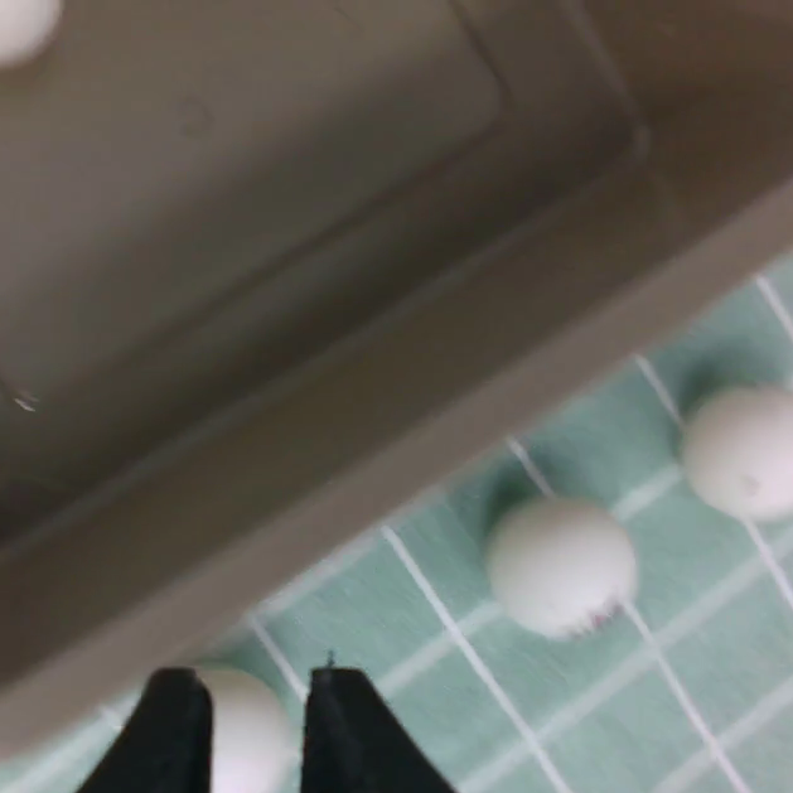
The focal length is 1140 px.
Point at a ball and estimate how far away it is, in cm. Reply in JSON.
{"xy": [560, 562], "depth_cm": 30.4}
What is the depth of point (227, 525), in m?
0.248
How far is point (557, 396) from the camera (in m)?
0.243
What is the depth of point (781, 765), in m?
0.348
